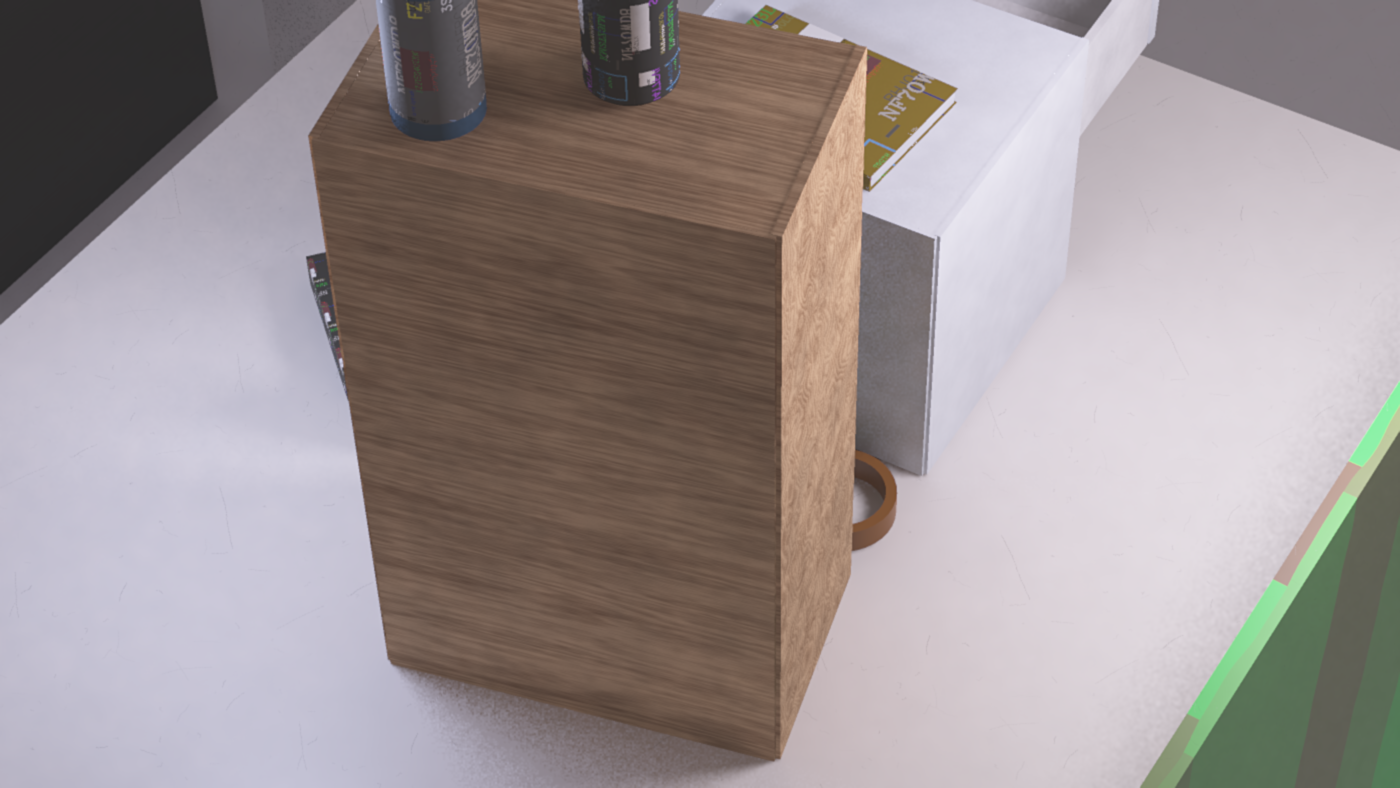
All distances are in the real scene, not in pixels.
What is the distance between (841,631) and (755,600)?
0.789ft

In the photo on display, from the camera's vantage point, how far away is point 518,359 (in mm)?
2064

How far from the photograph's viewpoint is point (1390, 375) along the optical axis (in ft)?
8.473

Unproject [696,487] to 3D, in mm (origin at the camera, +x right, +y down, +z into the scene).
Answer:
(-2, 66, 2102)

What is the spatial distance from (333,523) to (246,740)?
0.231 m

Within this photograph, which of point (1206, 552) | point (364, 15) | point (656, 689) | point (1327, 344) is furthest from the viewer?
point (364, 15)

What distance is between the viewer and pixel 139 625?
2415mm

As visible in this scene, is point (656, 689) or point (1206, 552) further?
point (1206, 552)

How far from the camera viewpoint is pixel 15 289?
376.6 centimetres

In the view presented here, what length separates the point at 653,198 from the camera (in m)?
1.928

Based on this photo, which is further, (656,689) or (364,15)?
(364,15)

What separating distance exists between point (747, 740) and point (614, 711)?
110 mm

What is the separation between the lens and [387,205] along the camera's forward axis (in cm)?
199.4

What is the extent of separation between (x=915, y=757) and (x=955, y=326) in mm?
362

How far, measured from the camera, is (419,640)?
234.6 cm

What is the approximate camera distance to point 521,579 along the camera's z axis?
7.367 ft

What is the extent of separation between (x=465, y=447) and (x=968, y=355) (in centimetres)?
52.6

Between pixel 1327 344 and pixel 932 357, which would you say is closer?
pixel 932 357

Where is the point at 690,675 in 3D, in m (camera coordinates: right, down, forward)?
(-0.007, 0.216, 2.264)

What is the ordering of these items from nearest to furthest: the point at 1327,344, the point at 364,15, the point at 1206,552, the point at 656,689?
the point at 656,689 → the point at 1206,552 → the point at 1327,344 → the point at 364,15

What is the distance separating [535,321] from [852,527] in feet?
1.640

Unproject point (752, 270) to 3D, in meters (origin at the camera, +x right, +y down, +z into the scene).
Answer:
(0.034, -0.080, 1.926)

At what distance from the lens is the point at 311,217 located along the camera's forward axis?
9.007 feet
